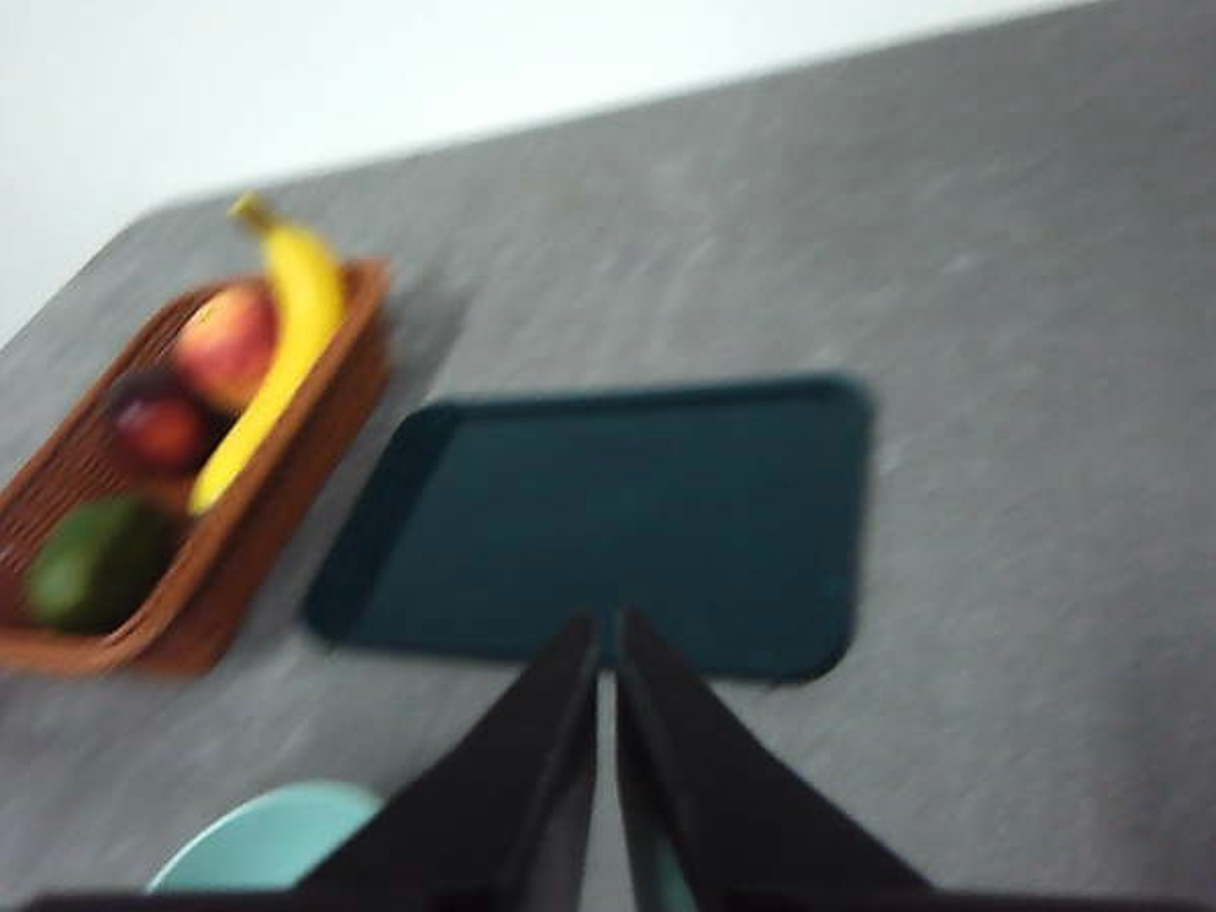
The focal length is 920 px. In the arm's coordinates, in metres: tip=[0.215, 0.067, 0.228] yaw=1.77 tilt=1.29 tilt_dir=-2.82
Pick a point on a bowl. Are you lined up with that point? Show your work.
Bowl: pixel (270, 841)
Where the gripper would land if lowered straight down: below the image
Error right in the image ≈ -0.196 m
Error up in the image ≈ 0.085 m
Image right, in the arm's axes = (cos(yaw), sin(yaw)) = (cos(1.77), sin(1.77)) = (-0.198, 0.980)
Image up, in the arm's axes = (-sin(yaw), cos(yaw)) = (-0.980, -0.198)
Move = error right · image right + error up · image up = -0.196 · (-0.198, 0.980) + 0.085 · (-0.980, -0.198) = (-0.044, -0.209) m
New position = tip + move = (0.215, 0.067) + (-0.044, -0.209) = (0.171, -0.142) m
Distance to move = √((-0.044)² + (-0.209)²) = 0.214 m
Lined up (within 0.02 m)? 0.214 ≥ 0.02, so no
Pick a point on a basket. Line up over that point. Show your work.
Basket: pixel (260, 545)
Where the gripper would land if lowered straight down: below the image
Error right in the image ≈ -0.262 m
Error up in the image ≈ 0.255 m
Image right, in the arm's axes = (cos(yaw), sin(yaw)) = (cos(1.77), sin(1.77)) = (-0.198, 0.980)
Image up, in the arm's axes = (-sin(yaw), cos(yaw)) = (-0.980, -0.198)
Move = error right · image right + error up · image up = -0.262 · (-0.198, 0.980) + 0.255 · (-0.980, -0.198) = (-0.198, -0.307) m
New position = tip + move = (0.215, 0.067) + (-0.198, -0.307) = (0.017, -0.240) m
Distance to move = √((-0.198)² + (-0.307)²) = 0.365 m
Lined up before the move (within 0.02 m)? 0.365 ≥ 0.02, so no
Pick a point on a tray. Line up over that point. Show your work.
Tray: pixel (606, 515)
Where the gripper would land if lowered straight down: below the image
Error right in the image ≈ -0.078 m
Error up in the image ≈ 0.233 m
Image right, in the arm's axes = (cos(yaw), sin(yaw)) = (cos(1.77), sin(1.77)) = (-0.198, 0.980)
Image up, in the arm's axes = (-sin(yaw), cos(yaw)) = (-0.980, -0.198)
Move = error right · image right + error up · image up = -0.078 · (-0.198, 0.980) + 0.233 · (-0.980, -0.198) = (-0.213, -0.123) m
New position = tip + move = (0.215, 0.067) + (-0.213, -0.123) = (0.002, -0.056) m
Distance to move = √((-0.213)² + (-0.123)²) = 0.246 m
Lined up before the move (within 0.02 m)? 0.246 ≥ 0.02, so no
